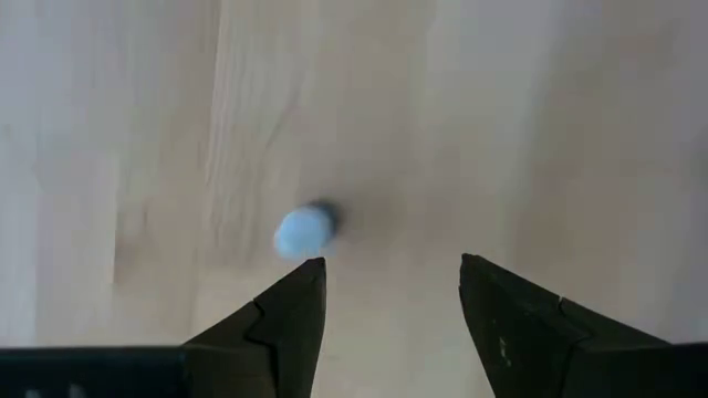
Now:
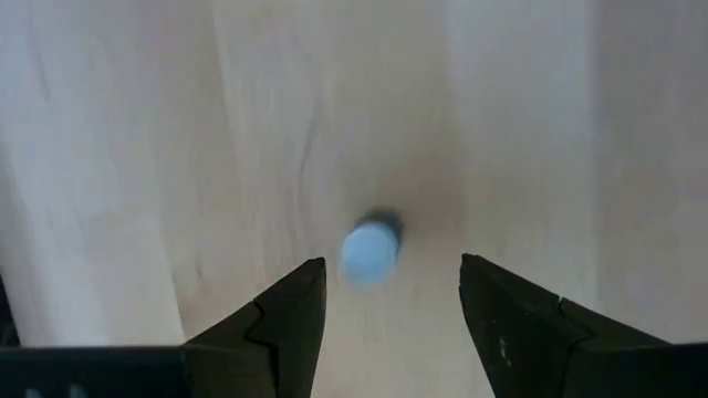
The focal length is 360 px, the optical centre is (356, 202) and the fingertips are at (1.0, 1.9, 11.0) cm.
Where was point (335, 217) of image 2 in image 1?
[285, 195]
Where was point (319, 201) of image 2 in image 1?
[274, 179]
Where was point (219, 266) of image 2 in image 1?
[166, 218]
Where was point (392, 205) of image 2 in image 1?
[336, 195]
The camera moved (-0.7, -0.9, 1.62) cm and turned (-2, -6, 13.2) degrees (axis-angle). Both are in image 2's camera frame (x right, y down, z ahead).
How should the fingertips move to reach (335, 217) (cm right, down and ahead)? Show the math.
In image 1: (285, 195)
Lens distortion: small
Corrected for the turn = (285, 195) rotated by (2, 6, -13.2) degrees = (322, 195)
Shift in y = 195 - 217 = -22 px
Pixels from centre = 195 - 202 = -7 px
Depth = (focal length * move down - pixels from centre * move ahead) / shift = (360 * (-0.9) - (-7) * 1.62) / (-22) = (-324 - (-11.34)) / (-22) = -312.66 / (-22) = 14.2 cm
Right of the camera = (x - centre x) * depth / focal length = (335 - 356) * 14.2 / 360 = -0.8 cm
Down from the camera = (y - centre y) * depth / focal length = (217 - 202) * 14.2 / 360 = 0.6 cm
From the fingertips = (right, down, depth) - fingertips = (-0.8, 0.6, 14.2) - (1.0, 1.9, 11.0) = (-1.8, -1.3, 3.2) cm
Is that point where the fingertips would close? no
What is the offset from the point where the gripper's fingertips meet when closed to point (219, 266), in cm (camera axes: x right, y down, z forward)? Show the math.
In image 1: (166, 218)
Lens distortion: small
Corrected for the turn = (166, 218) rotated by (2, 6, -13.2) degrees = (219, 242)
Shift in y = 242 - 266 = -24 px
Pixels from centre = 242 - 202 = 40 px
Depth = (focal length * move down - pixels from centre * move ahead) / shift = (360 * (-0.9) - 40 * 1.62) / (-24) = (-324 - 64.8) / (-24) = -388.8 / (-24) = 16.2 cm
Right of the camera = (x - centre x) * depth / focal length = (219 - 356) * 16.2 / 360 = -6.2 cm
Down from the camera = (y - centre y) * depth / focal length = (266 - 202) * 16.2 / 360 = 2.9 cm
From the fingertips = (right, down, depth) - fingertips = (-6.2, 2.9, 16.2) - (1.0, 1.9, 11.0) = (-7.2, 1.0, 5.2) cm
Is that point where the fingertips would close? no
